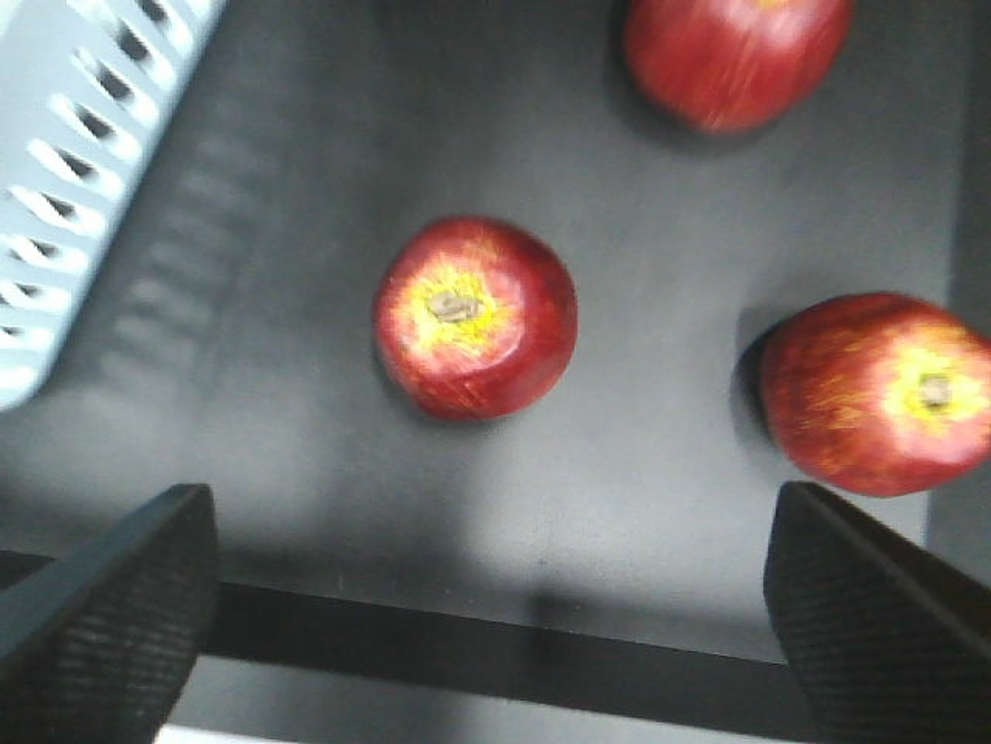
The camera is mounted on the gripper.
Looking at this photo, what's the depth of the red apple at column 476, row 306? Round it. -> approximately 10 in
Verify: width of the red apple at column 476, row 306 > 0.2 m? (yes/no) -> no
